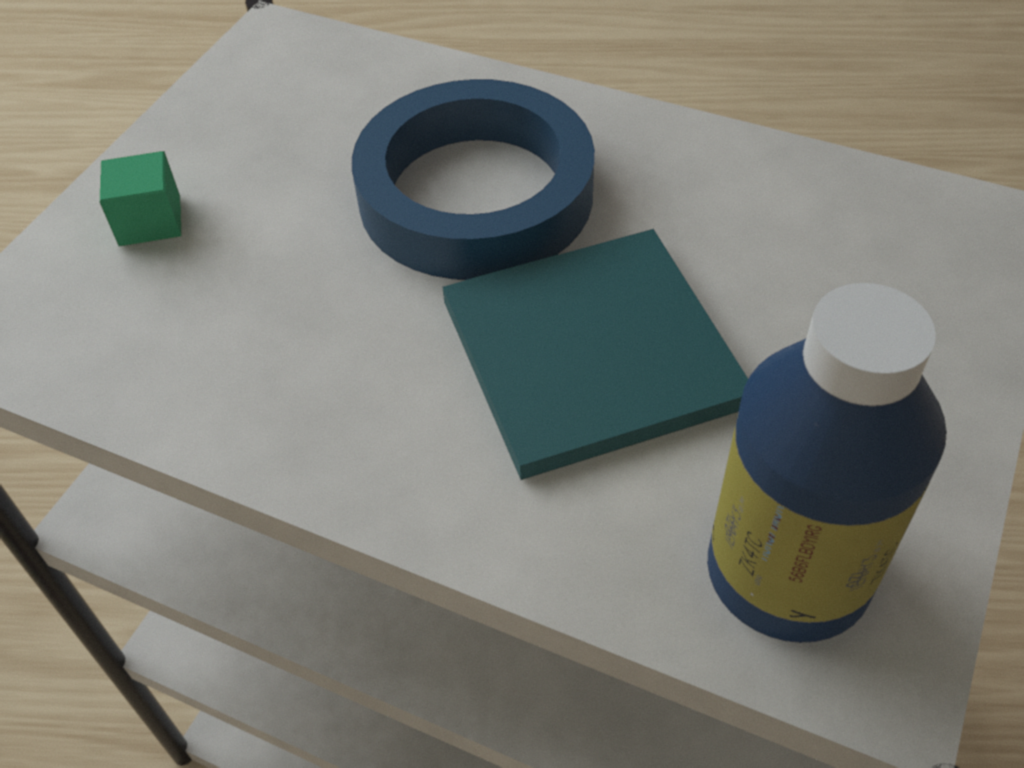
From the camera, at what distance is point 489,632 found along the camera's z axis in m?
0.514

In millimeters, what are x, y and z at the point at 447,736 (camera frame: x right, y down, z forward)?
(-29, 159, 492)

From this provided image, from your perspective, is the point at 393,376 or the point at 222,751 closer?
the point at 393,376

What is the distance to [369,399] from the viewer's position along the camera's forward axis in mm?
420

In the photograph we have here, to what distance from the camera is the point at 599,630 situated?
358mm

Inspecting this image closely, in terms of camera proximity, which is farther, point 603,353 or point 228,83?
point 228,83

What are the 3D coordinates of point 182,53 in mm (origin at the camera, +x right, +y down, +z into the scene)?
(-400, -401, 1325)

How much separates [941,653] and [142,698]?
0.521 m

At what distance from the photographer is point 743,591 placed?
34.5cm

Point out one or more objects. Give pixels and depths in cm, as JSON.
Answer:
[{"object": "tile", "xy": [593, 352], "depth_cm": 41.9}, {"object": "block", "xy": [140, 198], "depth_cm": 45.8}]

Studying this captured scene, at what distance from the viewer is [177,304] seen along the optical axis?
45.4 cm

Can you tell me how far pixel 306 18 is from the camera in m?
0.580

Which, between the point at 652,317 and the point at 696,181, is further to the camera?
the point at 696,181

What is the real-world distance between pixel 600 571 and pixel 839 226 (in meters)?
0.199

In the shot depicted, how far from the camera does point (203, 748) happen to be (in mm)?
775

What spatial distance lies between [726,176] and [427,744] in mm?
359

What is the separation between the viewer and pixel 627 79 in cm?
126.8

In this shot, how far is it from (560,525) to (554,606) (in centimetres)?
3.1
